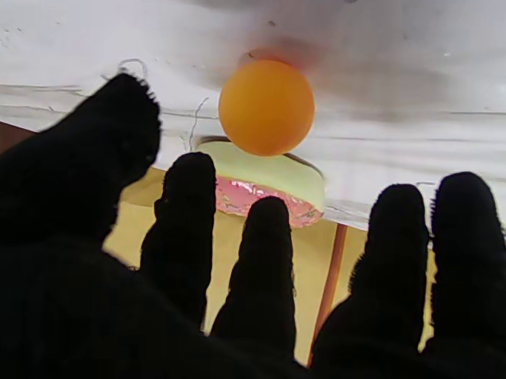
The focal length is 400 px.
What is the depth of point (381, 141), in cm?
21.0
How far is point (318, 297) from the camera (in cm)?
41.4
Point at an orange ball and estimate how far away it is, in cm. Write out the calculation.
Pixel: (265, 104)
Opposite edges: (218, 108), (314, 108)
Size in the image = 314 - 218 = 96 px
True size ~ 3.9 cm
Distance from the camera = focal length * true size / size in the image = 400 * 3.9 / 96 = 16.2 cm
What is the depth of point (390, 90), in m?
0.167
